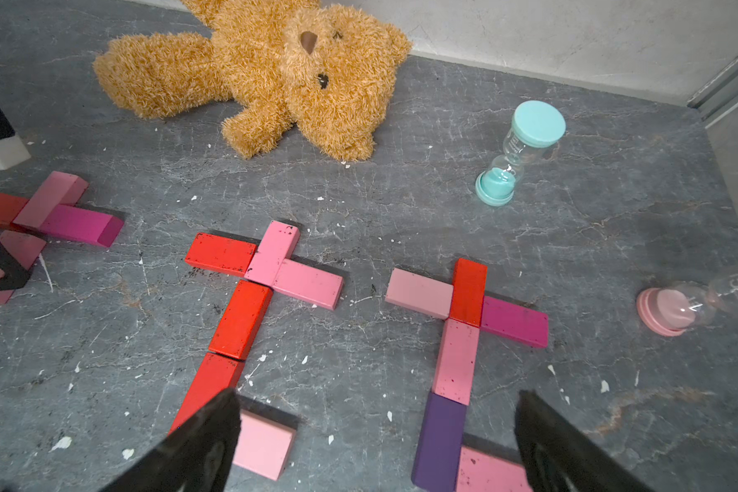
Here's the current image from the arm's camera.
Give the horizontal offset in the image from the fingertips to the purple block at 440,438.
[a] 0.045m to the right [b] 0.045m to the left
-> a
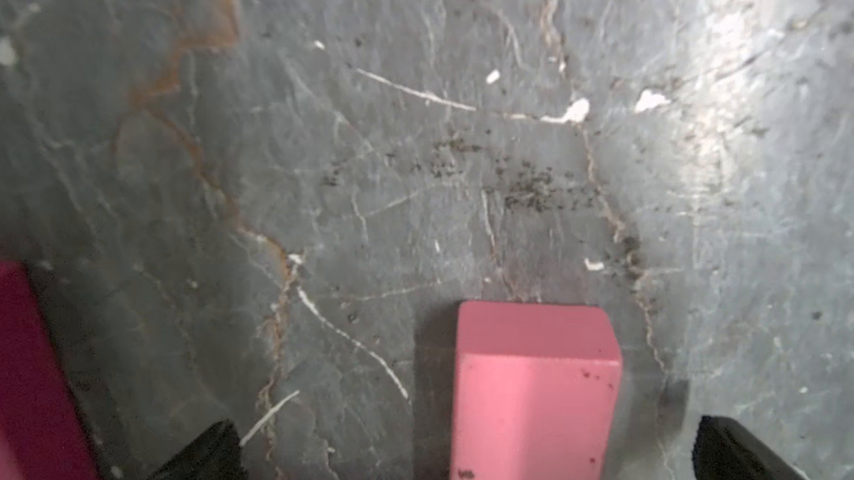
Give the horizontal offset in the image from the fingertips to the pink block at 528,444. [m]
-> 0.010m to the right
